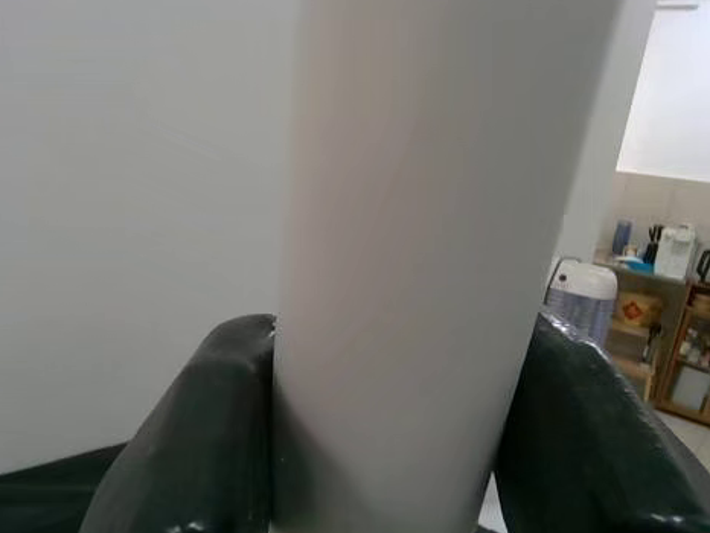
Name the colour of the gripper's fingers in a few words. Black or very dark grey
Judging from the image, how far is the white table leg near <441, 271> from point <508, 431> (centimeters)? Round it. 3
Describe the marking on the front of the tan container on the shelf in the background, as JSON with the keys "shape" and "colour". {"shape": "diamond", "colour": "red"}
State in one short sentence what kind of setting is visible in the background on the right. It is an indoor kitchen-like area with wooden shelves and a tiled wall.
